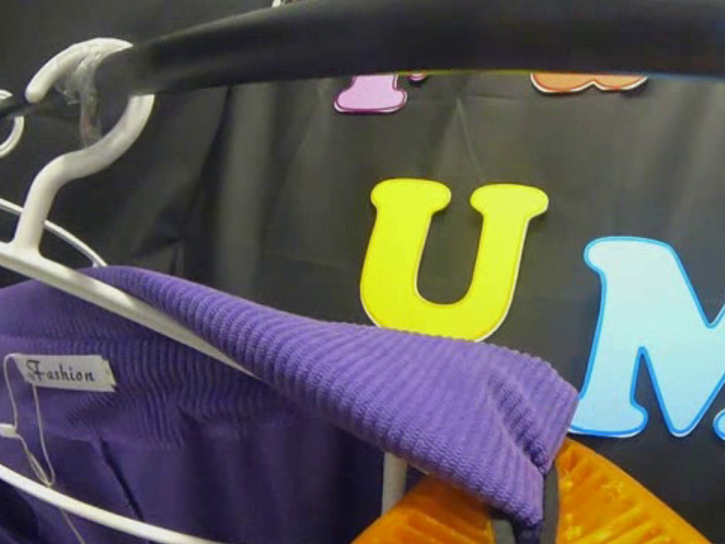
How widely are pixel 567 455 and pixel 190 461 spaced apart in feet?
0.49

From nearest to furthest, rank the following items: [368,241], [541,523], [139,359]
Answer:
[541,523] → [139,359] → [368,241]

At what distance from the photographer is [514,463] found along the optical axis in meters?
0.11

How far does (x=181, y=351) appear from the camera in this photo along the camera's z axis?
0.17 metres

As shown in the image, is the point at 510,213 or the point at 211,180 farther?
the point at 211,180

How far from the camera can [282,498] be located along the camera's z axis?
182mm

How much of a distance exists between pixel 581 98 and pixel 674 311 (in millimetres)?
433

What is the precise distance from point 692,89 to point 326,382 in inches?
31.29

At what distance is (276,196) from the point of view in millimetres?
985

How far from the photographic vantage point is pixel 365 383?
11.7 centimetres

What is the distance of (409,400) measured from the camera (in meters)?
0.12

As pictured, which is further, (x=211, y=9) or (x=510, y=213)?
(x=211, y=9)

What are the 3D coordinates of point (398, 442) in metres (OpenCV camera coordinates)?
(0.006, 0.045, 0.108)

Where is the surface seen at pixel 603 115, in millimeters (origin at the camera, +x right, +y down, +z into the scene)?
(379, -288, 664)

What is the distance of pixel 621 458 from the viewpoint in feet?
1.77

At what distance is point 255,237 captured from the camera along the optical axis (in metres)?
0.97

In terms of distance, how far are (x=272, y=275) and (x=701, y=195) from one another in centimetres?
76.4

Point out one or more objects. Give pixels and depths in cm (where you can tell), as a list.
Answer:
- rail (674, 27)
- garment (404, 382): 12.0 cm
